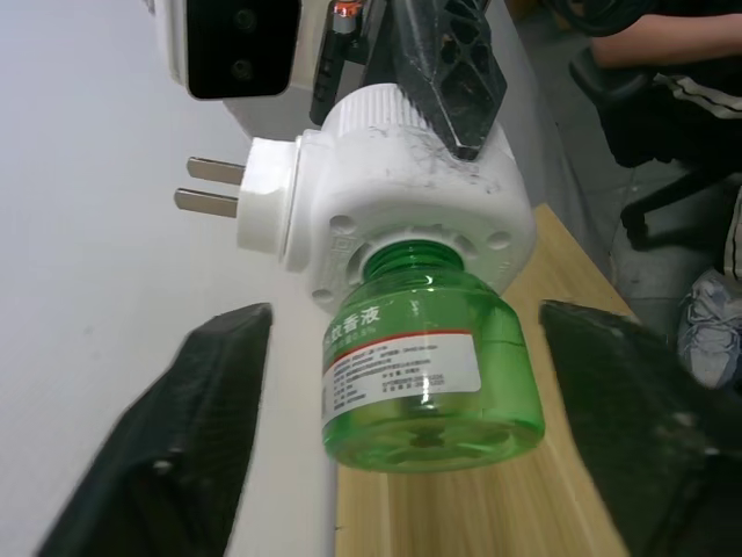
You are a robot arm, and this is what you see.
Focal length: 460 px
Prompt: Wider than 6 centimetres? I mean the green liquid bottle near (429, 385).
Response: no

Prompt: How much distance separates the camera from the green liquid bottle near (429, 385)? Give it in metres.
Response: 0.078 metres

